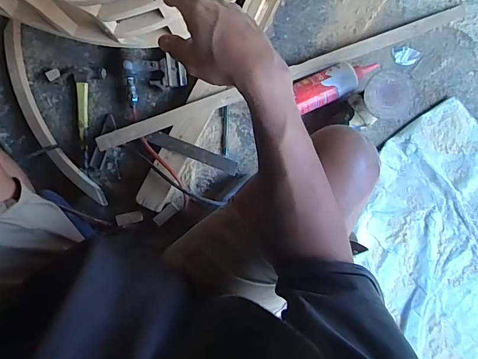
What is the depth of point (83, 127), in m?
0.808
